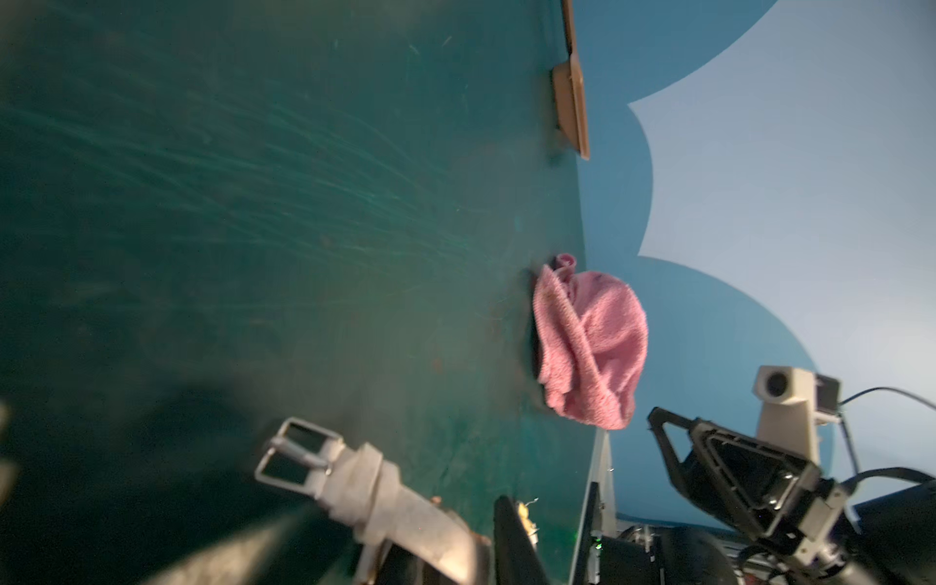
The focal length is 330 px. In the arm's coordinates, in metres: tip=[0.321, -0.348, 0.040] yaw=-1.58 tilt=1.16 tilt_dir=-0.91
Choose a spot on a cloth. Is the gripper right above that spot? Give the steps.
Cloth: pixel (590, 313)
Going straight down, the gripper lands at: (385, 487)
Gap right in the picture ≈ 0.211 m
Gap up in the picture ≈ 0.079 m
Picture right, in the arm's axes = (cos(yaw), sin(yaw)) = (cos(-1.58), sin(-1.58)) = (-0.009, -1.000)
Picture up, in the arm's axes = (-sin(yaw), cos(yaw)) = (1.000, -0.009)
Move = gap right × picture right + gap up × picture up = 0.211 × (-0.009, -1.000) + 0.079 × (1.000, -0.009) = (0.077, -0.212) m
Goal = tip + move = (0.321, -0.348) + (0.077, -0.212) = (0.398, -0.560) m
Distance to move = √(0.077² + (-0.212)²) = 0.226 m
Lined up (within 0.02 m)? 0.226 ≥ 0.02, so no
